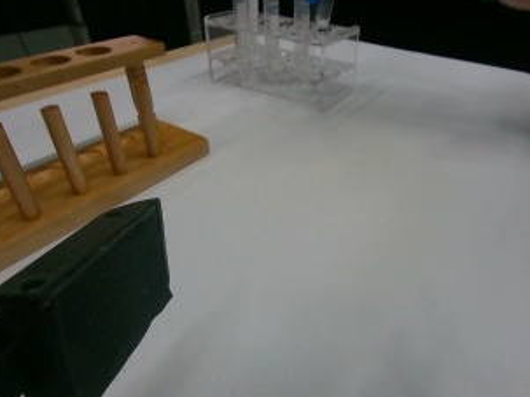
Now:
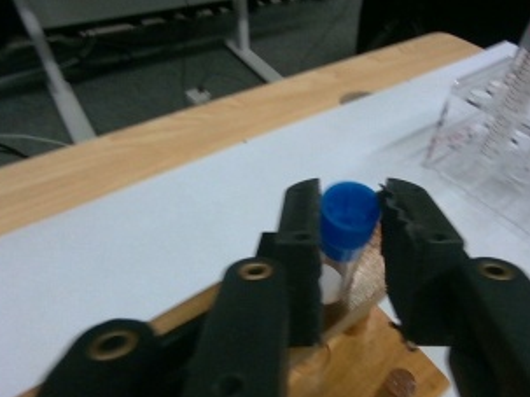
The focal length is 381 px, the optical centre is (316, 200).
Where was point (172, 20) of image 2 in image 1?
hidden
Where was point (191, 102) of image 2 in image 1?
hidden
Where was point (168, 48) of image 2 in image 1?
hidden
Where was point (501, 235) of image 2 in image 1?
[257, 101]
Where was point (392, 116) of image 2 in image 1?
[193, 66]
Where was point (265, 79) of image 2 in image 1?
hidden
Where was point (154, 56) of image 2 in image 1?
hidden
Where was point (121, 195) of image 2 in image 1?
out of view
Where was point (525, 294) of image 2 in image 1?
on the gripper
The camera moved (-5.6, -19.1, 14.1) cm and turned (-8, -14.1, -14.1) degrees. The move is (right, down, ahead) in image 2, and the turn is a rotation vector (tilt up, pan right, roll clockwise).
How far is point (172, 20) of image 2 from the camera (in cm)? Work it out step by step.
In image 1: hidden, so can't triangulate
Depth ≈ 191.6 cm
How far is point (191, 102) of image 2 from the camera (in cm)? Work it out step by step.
In image 1: hidden, so can't triangulate
Depth ≈ 144.4 cm
